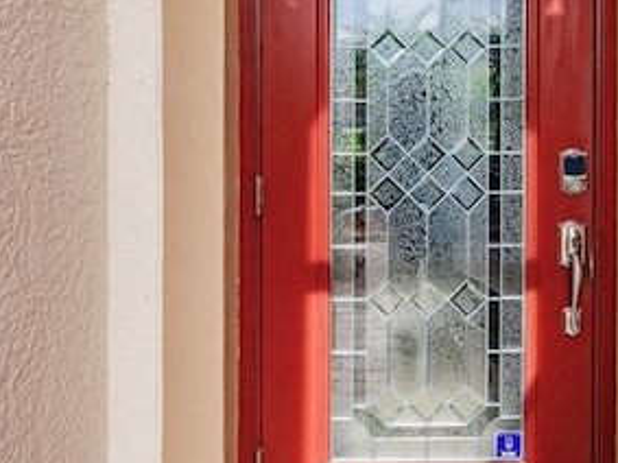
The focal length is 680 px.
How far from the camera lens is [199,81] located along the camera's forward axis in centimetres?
164

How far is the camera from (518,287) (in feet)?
5.54

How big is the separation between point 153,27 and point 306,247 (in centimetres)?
65

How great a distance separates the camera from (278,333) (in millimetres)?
1814

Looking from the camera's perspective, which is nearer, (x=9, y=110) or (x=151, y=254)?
(x=9, y=110)

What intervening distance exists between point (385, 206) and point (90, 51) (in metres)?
0.77

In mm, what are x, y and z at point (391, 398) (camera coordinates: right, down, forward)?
(222, 423, 1797)

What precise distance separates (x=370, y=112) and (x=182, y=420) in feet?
2.81

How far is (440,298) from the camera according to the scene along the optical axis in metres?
1.73

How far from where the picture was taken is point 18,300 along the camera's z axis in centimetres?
139

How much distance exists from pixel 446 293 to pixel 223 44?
0.82m

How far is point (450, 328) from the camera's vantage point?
1.74 metres

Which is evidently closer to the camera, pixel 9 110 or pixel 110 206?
pixel 9 110

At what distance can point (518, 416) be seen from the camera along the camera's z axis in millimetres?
1739

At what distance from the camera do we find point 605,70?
1.55m

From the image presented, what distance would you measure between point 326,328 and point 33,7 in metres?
0.98

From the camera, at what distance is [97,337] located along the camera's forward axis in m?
1.70

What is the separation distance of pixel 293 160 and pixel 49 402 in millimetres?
726

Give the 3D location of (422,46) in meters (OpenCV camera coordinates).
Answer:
(0.28, -0.46, 1.64)

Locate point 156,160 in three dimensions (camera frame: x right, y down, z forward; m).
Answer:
(-0.35, -0.17, 1.69)
